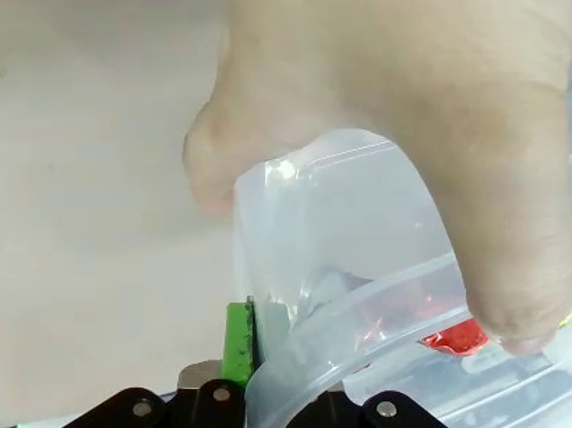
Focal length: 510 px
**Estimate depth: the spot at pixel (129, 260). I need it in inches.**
approx. 15.3 in

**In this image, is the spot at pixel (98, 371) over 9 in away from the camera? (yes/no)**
yes

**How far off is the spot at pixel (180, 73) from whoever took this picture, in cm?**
approx. 29.9 cm

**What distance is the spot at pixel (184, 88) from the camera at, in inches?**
approx. 12.1 in

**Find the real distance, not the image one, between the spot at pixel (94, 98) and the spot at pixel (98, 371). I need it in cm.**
approx. 30.8 cm

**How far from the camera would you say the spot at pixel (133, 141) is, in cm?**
approx. 31.9 cm

